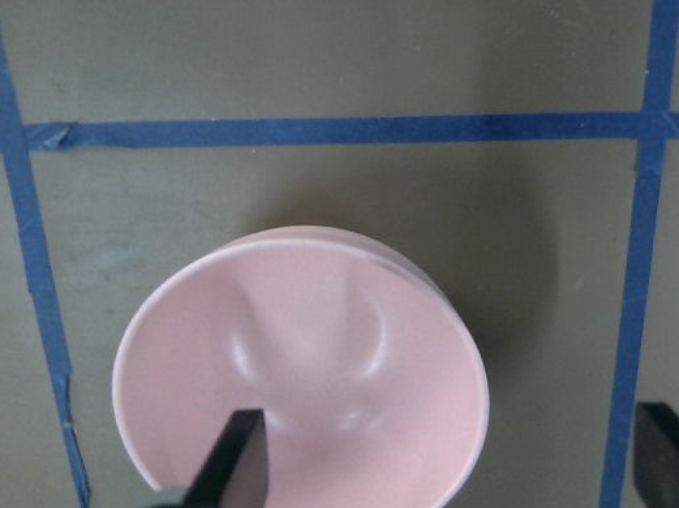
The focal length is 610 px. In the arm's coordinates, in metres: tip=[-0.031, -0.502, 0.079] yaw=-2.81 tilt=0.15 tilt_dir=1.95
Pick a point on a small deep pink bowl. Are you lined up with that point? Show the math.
Small deep pink bowl: pixel (313, 324)
Where the gripper would land: (436, 338)
Error right in the picture ≈ -0.047 m
Error up in the picture ≈ -0.011 m (as if seen from straight overhead; perspective puts the point's pixel above the landing spot)
Picture right, in the arm's axes = (cos(yaw), sin(yaw)) = (cos(-2.81), sin(-2.81)) = (-0.946, -0.326)
Picture up, in the arm's axes = (-sin(yaw), cos(yaw)) = (0.326, -0.946)
Move = error right · picture right + error up · picture up = -0.047 · (-0.946, -0.326) + (-0.011) · (0.326, -0.946) = (0.041, 0.026) m
Target = tip + move = (-0.031, -0.502) + (0.041, 0.026) = (0.010, -0.476) m
Length of the move = √(0.041² + 0.026²) = 0.049 m
Lined up (within 0.02 m)? 0.049 ≥ 0.02, so no
